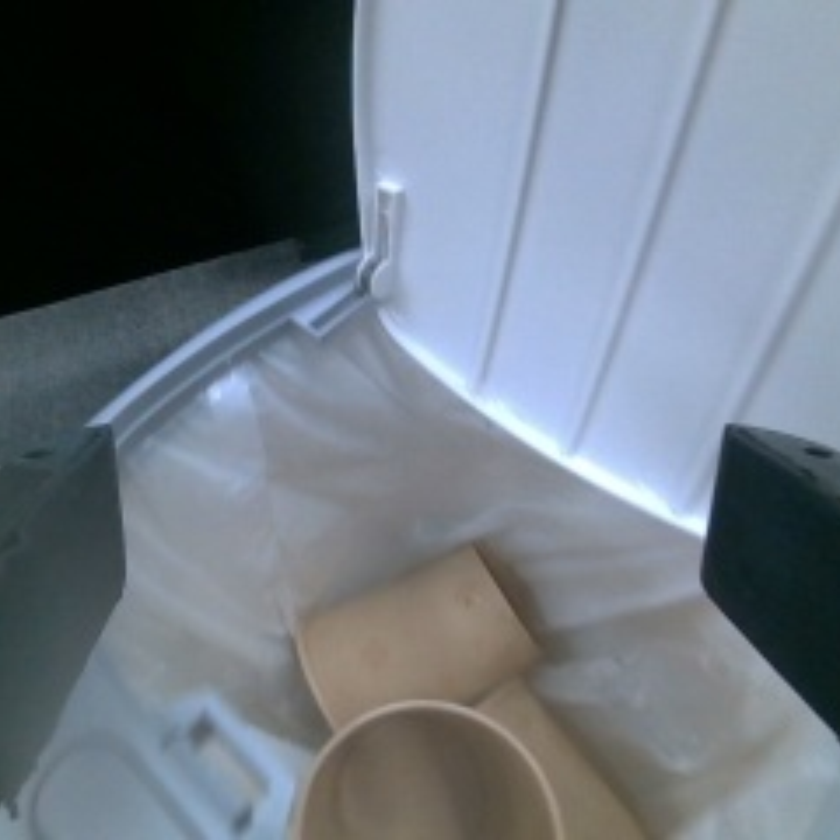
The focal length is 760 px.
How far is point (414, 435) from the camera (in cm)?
27.2
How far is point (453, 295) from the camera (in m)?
0.215
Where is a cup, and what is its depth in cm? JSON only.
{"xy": [425, 638], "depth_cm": 29.8}
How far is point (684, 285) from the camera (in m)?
0.166
